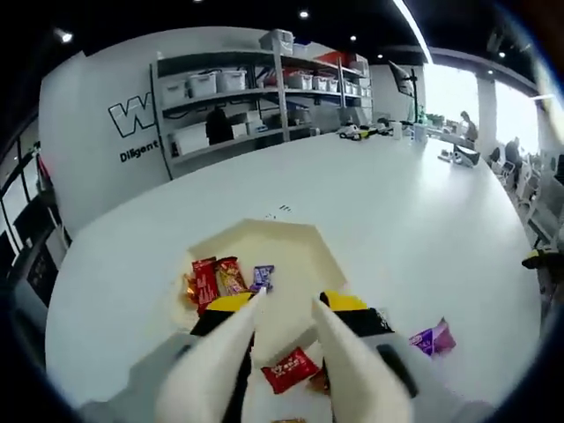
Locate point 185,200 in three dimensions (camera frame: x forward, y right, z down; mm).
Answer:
(477, -288, -31)

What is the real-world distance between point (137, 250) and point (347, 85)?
3786 mm

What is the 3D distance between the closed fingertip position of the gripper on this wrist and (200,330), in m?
0.07

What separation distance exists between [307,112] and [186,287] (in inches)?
110.27

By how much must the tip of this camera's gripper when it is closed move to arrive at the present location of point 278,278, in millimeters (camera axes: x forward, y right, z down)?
(90, -6, 31)

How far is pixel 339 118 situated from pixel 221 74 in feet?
6.40

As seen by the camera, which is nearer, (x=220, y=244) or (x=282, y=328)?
(x=282, y=328)

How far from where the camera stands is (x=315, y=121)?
2605 mm

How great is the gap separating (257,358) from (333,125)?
3.00 meters

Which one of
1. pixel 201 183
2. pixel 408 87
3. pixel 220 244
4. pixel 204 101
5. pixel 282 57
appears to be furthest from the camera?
pixel 282 57

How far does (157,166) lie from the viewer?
5.958ft

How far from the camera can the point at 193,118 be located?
1.91 metres

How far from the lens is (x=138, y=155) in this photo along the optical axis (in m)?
1.59

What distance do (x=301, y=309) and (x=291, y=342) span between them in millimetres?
39

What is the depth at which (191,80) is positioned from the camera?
1.26 metres

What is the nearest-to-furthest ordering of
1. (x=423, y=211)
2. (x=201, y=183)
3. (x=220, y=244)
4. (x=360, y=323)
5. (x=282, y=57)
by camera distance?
1. (x=360, y=323)
2. (x=220, y=244)
3. (x=423, y=211)
4. (x=201, y=183)
5. (x=282, y=57)

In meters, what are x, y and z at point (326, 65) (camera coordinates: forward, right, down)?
(2.364, 0.676, -2.441)

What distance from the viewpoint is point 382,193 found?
0.38 meters

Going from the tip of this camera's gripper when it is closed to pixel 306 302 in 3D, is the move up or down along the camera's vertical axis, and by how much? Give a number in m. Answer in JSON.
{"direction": "down", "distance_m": 0.047}

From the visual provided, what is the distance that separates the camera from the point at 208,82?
1364 mm

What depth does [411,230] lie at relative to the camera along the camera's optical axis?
0.26 m

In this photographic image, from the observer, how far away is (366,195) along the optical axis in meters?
0.38

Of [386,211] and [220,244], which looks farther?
[386,211]

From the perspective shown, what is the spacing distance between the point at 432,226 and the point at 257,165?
1.917ft

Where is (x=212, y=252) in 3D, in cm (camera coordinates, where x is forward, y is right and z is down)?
(25.1, -10.6, 6.0)

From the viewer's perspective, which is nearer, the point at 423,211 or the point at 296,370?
the point at 296,370

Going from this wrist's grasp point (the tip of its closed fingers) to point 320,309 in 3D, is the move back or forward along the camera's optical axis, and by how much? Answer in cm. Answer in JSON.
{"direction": "back", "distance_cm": 4.1}
